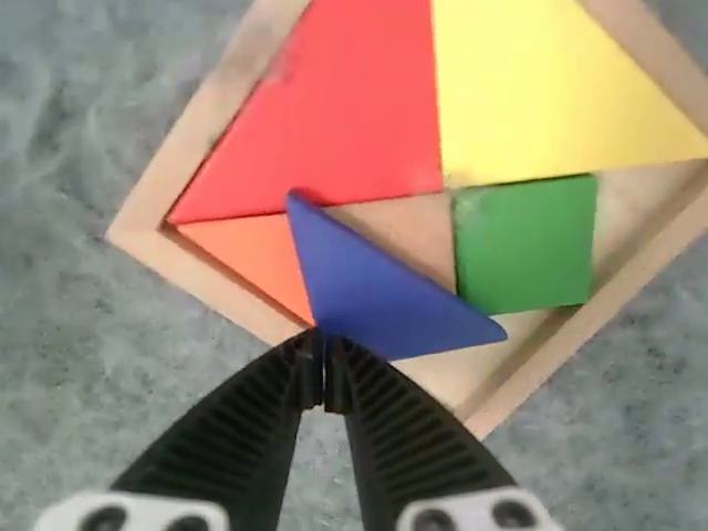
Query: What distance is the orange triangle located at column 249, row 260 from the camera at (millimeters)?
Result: It's 130 mm away.
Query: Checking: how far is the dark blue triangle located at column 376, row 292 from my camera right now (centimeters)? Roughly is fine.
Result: 13 cm, roughly.
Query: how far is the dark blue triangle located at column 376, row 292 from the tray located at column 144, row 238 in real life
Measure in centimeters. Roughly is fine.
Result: The distance is about 6 cm.
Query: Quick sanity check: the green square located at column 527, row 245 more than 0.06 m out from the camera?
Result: Yep.
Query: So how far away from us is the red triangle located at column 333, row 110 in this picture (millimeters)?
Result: 117 mm.
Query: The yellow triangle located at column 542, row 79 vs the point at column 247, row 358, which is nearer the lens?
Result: The yellow triangle located at column 542, row 79 is in front.
